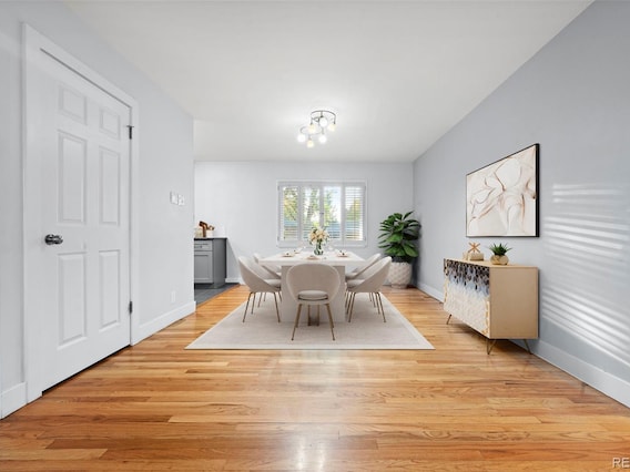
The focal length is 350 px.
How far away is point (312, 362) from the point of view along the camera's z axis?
2743 mm

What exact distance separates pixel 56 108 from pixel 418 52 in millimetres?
2719

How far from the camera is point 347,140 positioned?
5.72m

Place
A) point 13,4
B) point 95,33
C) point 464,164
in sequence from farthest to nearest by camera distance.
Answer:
point 464,164 > point 95,33 > point 13,4

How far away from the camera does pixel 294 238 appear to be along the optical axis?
7506mm

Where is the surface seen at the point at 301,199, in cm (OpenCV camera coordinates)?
(-29, -77, 750)

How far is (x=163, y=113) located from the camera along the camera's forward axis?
384 centimetres

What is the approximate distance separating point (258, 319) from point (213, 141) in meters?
3.29

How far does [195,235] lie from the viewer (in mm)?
7176

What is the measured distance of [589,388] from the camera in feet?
7.28

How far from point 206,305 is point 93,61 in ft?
10.9

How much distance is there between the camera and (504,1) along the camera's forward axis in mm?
2248

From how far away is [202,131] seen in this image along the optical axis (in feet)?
17.6

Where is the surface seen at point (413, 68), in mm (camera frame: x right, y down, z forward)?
(906, -1545, 3169)

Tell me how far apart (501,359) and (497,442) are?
4.17 feet

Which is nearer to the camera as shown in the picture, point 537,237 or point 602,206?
point 602,206

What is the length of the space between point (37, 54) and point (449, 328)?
4.08 m

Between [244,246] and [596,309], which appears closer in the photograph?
[596,309]

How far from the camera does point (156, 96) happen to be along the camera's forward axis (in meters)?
3.70

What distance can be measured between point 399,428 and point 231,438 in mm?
860

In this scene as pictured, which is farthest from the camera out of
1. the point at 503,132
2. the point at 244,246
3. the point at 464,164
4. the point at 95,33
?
the point at 244,246

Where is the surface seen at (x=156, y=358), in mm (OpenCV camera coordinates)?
(-1290, 1004, 2913)

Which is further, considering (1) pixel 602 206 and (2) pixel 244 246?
(2) pixel 244 246
